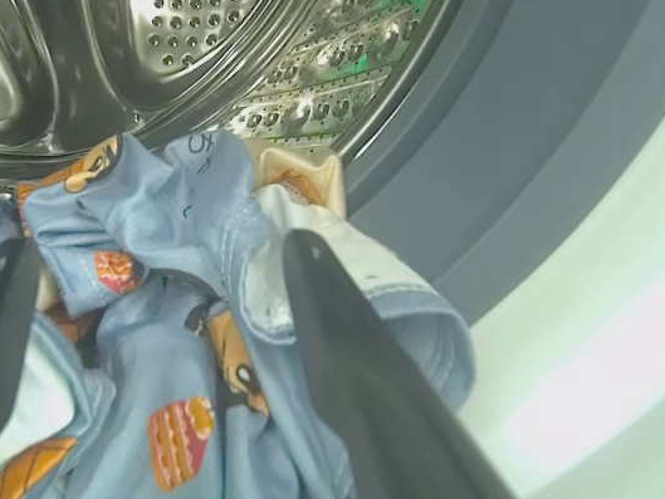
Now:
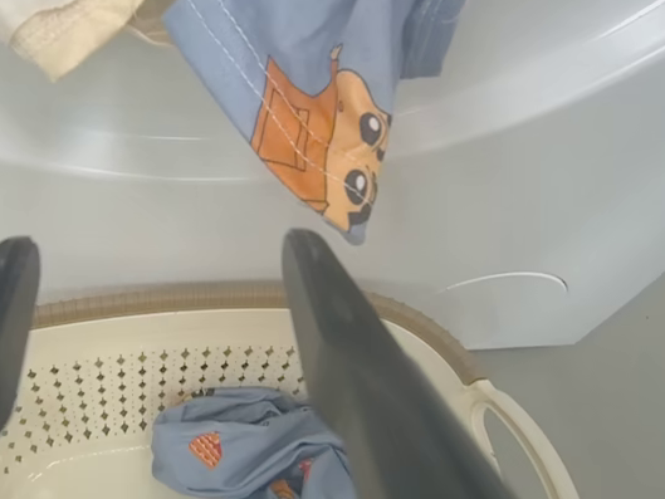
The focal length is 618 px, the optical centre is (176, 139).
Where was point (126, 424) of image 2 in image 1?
out of view
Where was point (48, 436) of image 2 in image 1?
out of view
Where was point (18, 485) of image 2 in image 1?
out of view
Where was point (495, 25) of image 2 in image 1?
hidden
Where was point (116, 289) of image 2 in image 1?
out of view
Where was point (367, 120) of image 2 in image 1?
out of view
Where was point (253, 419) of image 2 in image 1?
out of view
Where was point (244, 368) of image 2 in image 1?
out of view
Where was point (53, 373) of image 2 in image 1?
out of view
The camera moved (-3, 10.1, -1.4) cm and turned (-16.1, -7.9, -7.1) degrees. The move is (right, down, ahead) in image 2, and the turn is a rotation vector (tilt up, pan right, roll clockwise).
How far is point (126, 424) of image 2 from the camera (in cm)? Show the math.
Same point in image 1: out of view, so can't triangulate
Estimated depth ≈ 38.5 cm
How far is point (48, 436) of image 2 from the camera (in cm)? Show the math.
Same point in image 1: out of view, so can't triangulate
Estimated depth ≈ 37.5 cm
